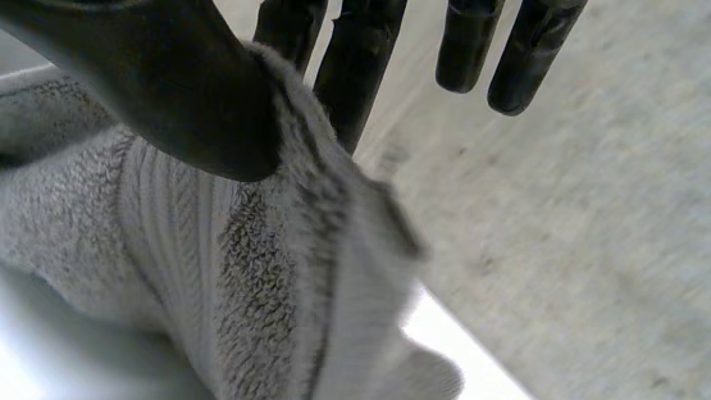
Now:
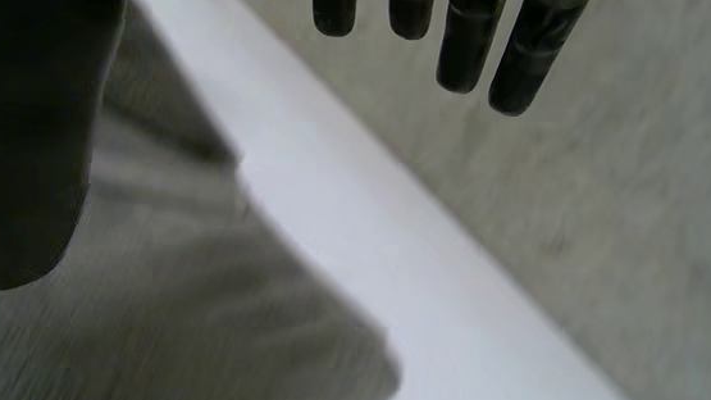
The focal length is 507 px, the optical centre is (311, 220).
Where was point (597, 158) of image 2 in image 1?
[518, 171]
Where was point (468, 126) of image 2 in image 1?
[390, 144]
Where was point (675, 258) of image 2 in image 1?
[602, 270]
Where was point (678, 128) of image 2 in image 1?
[593, 137]
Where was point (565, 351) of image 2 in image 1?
[497, 377]
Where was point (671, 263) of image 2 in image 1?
[598, 276]
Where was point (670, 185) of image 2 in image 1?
[590, 194]
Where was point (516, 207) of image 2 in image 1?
[442, 225]
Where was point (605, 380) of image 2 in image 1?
out of view
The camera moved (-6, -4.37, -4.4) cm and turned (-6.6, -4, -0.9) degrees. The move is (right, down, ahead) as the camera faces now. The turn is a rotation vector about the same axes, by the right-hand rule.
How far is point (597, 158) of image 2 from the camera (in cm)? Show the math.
In image 1: (518, 171)
Lens distortion: small
With the camera's turn undone = (518, 171) rotated by (6.6, 4, 0.9) degrees = (566, 112)
Shift in y = 112 - 158 = -46 px
Pixels from centre = 112 - 220 = -108 px
Depth = (focal length × move down - pixels from centre × move ahead) / shift = (507 × (-4.37) - (-108) × (-4.4)) / (-46) = (-2215.59 - 475.2) / (-46) = -2690.79 / (-46) = 58.5 cm
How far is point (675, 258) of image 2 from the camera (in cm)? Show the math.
In image 1: (602, 270)
Lens distortion: small
With the camera's turn undone = (602, 270) rotated by (6.6, 4, 0.9) degrees = (649, 217)
Shift in y = 217 - 258 = -41 px
Pixels from centre = 217 - 220 = -3 px
Depth = (focal length × move down - pixels from centre × move ahead) / shift = (507 × (-4.37) - (-3) × (-4.4)) / (-41) = (-2215.59 - 13.2) / (-41) = -2228.79 / (-41) = 54.4 cm
